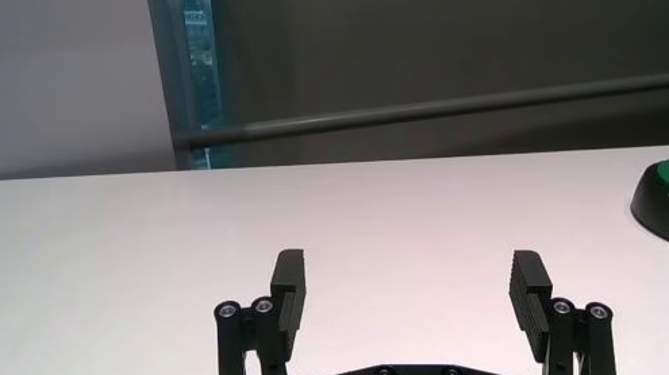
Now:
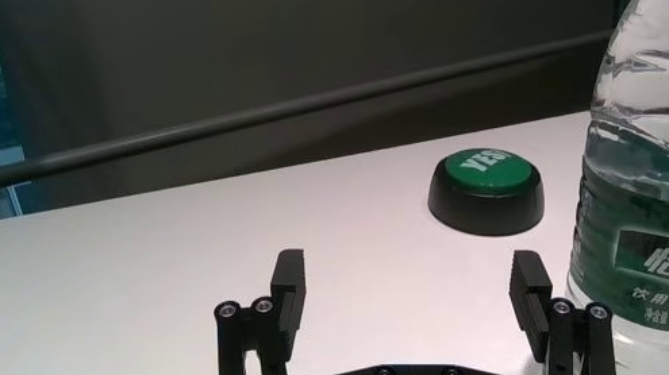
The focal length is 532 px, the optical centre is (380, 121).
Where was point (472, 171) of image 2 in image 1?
out of view
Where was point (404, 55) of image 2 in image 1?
[585, 63]
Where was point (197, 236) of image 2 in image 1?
[392, 208]
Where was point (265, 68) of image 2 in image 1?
[441, 63]
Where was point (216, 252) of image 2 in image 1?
[411, 225]
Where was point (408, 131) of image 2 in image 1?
[580, 143]
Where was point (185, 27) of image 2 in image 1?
[372, 18]
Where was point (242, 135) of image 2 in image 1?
[412, 127]
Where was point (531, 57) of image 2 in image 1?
out of view
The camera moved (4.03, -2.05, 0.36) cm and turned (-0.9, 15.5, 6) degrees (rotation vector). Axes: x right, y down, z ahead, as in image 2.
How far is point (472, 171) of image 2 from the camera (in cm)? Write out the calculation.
Match in image 1: out of view, so can't triangulate
Depth ≈ 38.7 cm
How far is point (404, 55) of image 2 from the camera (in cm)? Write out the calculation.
Match in image 1: (585, 63)
Lens distortion: small
Corrected for the turn = (585, 63) rotated by (0.9, -15.5, -6) degrees = (425, 46)
Disparity in x = 425 - 404 = 21 px
Pixels from centre = 425 - 380 = 45 px
Depth = (focal length × move right - pixels from centre × move ahead) / disparity = (532 × 4.03 - 45 × 0.36) / 21 = (2143.96 - 16.2) / 21 = 2127.76 / 21 = 101.3 cm
